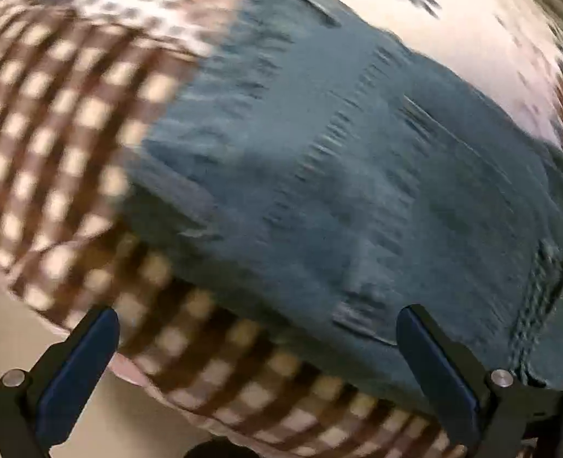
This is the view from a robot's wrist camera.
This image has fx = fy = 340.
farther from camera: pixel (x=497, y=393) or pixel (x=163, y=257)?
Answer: pixel (x=163, y=257)
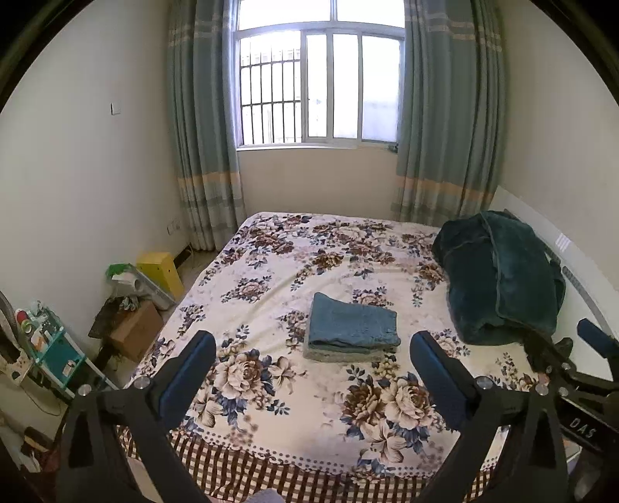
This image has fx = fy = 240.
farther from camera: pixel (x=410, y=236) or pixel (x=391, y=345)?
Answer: pixel (x=410, y=236)
